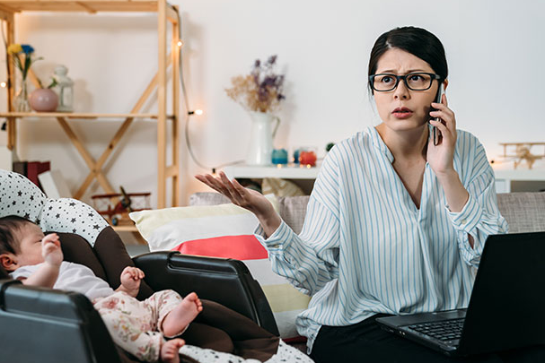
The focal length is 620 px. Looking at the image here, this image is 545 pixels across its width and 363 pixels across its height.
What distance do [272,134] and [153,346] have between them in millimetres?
2195

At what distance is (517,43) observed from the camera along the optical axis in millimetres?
3189

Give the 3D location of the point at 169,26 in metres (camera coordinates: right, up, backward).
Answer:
(-0.55, 0.83, -3.31)

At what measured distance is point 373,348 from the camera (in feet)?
4.48

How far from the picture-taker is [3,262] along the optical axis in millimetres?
1228

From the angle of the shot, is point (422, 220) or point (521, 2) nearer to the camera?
point (422, 220)

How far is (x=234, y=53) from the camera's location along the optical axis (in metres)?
3.26

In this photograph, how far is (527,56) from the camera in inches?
126

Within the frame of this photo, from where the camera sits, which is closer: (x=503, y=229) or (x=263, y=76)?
(x=503, y=229)

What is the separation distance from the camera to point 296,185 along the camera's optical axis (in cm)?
311

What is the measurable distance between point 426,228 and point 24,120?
8.38 ft

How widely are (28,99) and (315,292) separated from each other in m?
2.17

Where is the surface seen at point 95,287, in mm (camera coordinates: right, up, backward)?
(-356, -213, -1254)

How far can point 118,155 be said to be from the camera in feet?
11.0

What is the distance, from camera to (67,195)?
3.22m

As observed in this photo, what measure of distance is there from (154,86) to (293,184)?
3.02ft

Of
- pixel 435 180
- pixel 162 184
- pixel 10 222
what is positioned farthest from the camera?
pixel 162 184

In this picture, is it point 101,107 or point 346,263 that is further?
point 101,107

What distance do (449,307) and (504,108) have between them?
198 centimetres

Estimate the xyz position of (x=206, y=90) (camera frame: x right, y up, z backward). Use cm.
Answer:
(-35, 48, -330)

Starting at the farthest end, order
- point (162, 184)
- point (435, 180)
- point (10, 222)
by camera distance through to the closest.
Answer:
point (162, 184) > point (435, 180) > point (10, 222)

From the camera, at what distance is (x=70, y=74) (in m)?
3.34

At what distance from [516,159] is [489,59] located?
1.72 feet
